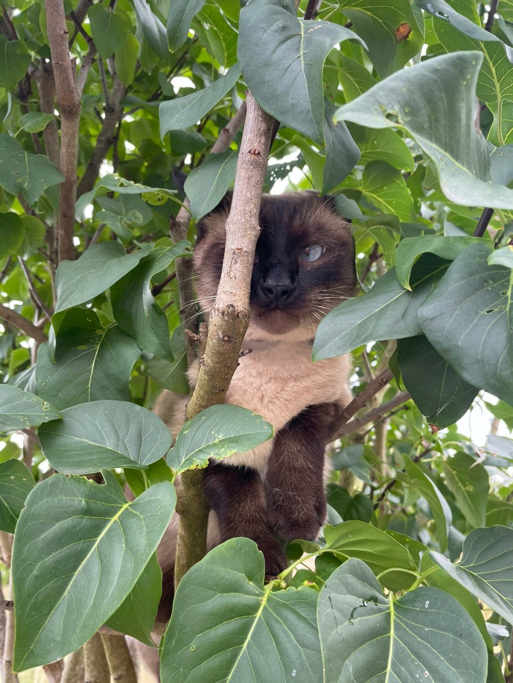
Query: I'm curious how wide the vertical branch at pixel 226,319 is. No need to be exact. Reply in plain English.
Result: The width of the vertical branch at pixel 226,319 is 19 millimeters.
Query: How long is the green leaf at pixel 78,560 in reality? No need to be exact. Reply in plain English.
Result: End to end, the green leaf at pixel 78,560 spans about 115 millimeters.
Query: How far off is the vertical branch at pixel 226,319 from whoever took this picture? No need to be exact. Reply in plain English.
Result: The photo places the vertical branch at pixel 226,319 at a depth of 486 millimeters.
Query: How far from the camera would you say the green leaf at pixel 78,560 is? No need to be exact. Reply in plain English.
Result: Measured from the camera, the green leaf at pixel 78,560 is 442 millimeters away.
